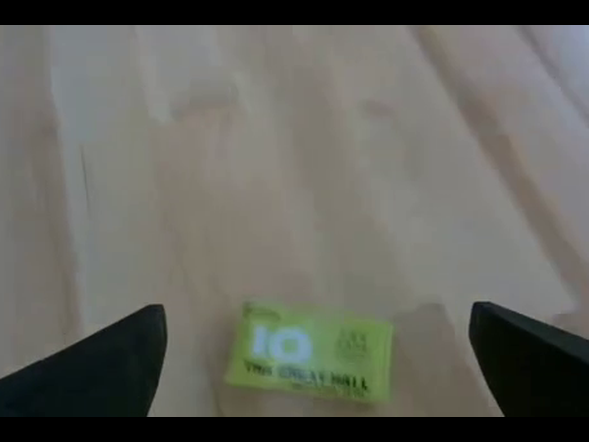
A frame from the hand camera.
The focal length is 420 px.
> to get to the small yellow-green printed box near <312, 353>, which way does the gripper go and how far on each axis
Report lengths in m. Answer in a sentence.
The fingertips need to go 0.003 meters to the left, 0.023 meters down and 0.023 meters forward.
